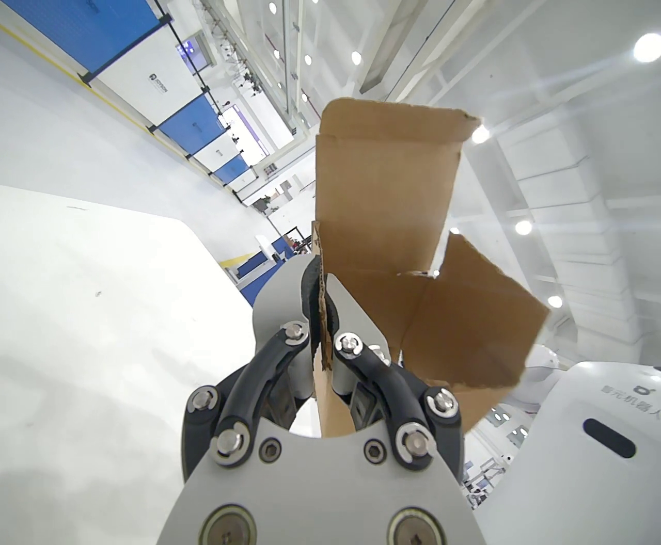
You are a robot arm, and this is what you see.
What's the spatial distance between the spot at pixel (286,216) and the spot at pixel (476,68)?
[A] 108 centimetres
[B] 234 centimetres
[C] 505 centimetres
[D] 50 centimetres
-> [C] 505 centimetres
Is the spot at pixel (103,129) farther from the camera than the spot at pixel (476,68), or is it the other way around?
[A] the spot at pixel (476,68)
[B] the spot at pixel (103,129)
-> [A] the spot at pixel (476,68)
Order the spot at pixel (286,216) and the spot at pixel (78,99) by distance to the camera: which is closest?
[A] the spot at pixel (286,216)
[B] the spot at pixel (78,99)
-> [B] the spot at pixel (78,99)
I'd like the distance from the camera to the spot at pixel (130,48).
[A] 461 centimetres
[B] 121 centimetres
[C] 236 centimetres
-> [C] 236 centimetres
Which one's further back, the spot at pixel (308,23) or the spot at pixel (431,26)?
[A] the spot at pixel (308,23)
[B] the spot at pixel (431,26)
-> [A] the spot at pixel (308,23)
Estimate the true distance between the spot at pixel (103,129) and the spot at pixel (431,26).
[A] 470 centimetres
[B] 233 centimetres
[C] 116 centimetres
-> [A] 470 centimetres
